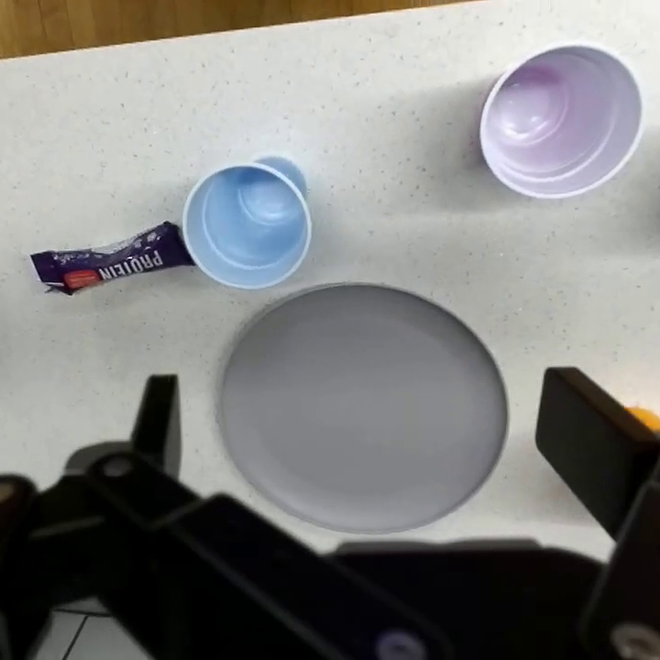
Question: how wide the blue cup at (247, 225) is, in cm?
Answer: 9.4 centimetres.

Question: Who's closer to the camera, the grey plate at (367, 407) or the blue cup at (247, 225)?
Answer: The blue cup.

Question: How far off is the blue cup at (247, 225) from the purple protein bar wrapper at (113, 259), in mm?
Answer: 136 millimetres.

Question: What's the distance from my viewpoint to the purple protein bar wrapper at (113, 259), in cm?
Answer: 59.8 centimetres.

